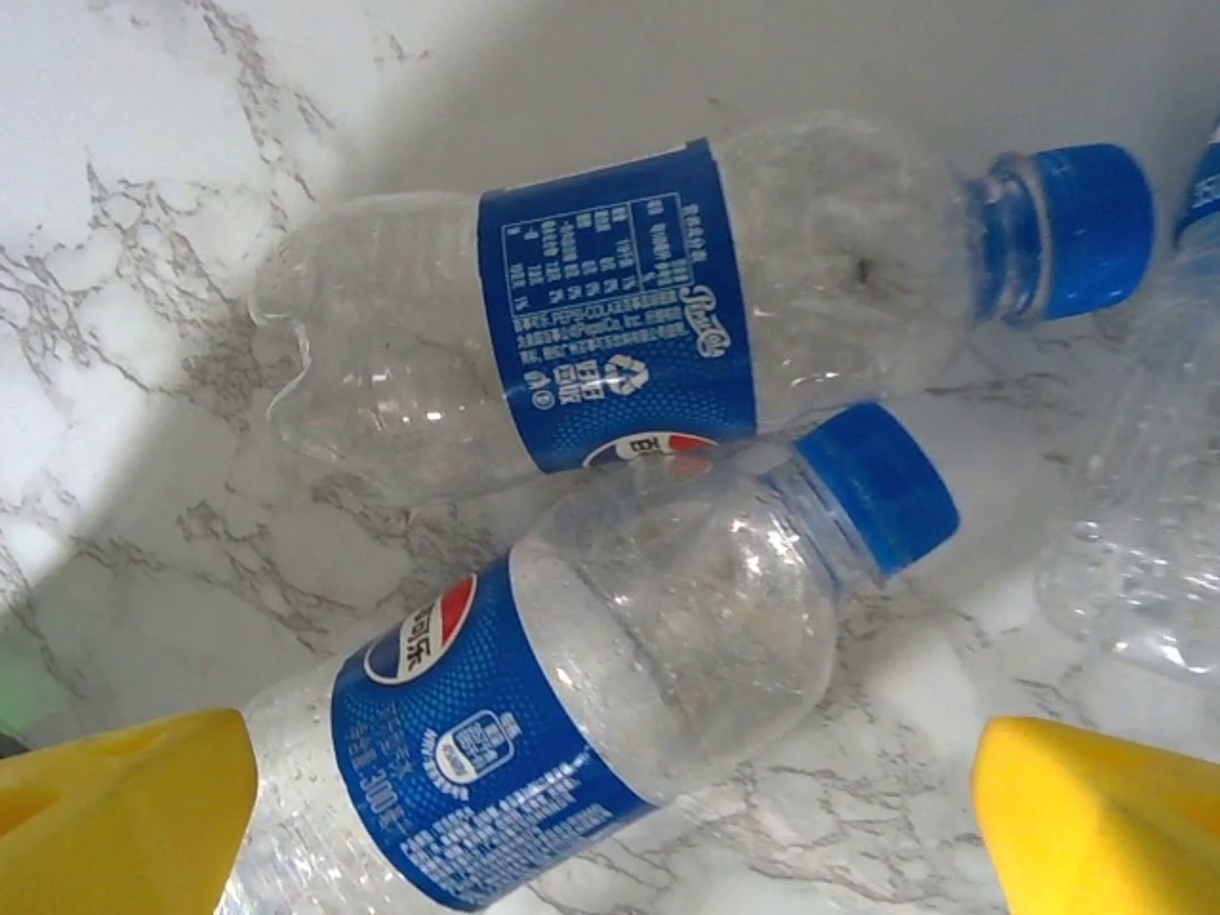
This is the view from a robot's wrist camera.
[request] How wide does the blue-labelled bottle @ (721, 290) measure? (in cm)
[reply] 5.0 cm
